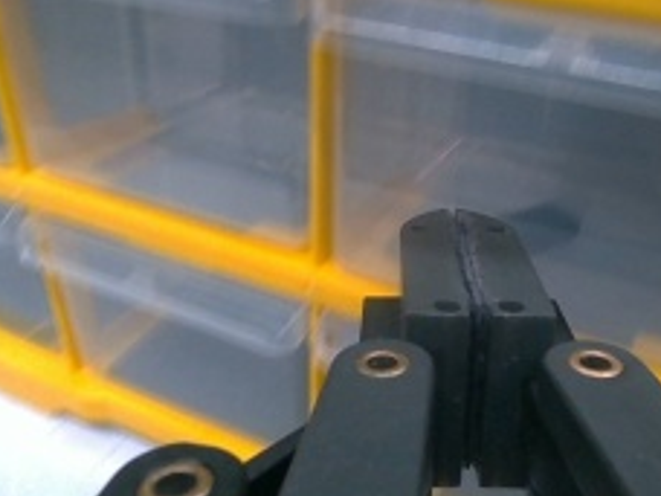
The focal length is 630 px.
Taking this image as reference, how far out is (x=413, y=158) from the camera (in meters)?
0.159

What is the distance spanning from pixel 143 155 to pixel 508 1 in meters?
0.128

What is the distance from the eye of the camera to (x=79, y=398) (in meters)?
0.281

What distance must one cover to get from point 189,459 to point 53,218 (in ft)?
0.638

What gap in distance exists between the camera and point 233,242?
0.202 meters

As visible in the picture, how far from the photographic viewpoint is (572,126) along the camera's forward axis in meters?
0.135

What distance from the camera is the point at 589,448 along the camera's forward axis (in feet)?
0.196

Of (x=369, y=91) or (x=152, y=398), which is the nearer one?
(x=369, y=91)

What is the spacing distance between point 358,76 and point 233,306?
3.42 inches

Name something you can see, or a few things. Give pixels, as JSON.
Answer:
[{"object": "clear drawer", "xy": [598, 163]}]

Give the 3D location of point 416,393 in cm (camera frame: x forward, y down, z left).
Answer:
(6.8, 1.6, -0.9)

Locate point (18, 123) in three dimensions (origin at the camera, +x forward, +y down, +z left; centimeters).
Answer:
(22.8, -4.3, 10.5)

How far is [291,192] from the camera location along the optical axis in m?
0.184

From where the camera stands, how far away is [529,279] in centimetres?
8.9

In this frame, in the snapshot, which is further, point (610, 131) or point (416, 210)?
point (416, 210)

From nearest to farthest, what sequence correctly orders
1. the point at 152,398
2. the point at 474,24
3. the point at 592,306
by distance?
the point at 474,24 < the point at 592,306 < the point at 152,398

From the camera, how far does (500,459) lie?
85mm

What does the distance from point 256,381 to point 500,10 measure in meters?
0.158
